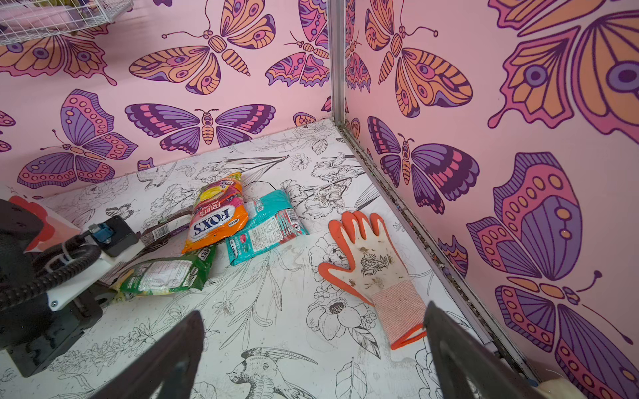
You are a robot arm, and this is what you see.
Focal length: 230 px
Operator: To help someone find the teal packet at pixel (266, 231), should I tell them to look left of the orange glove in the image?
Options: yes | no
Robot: yes
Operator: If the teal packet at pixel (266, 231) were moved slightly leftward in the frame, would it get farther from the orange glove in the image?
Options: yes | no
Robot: yes
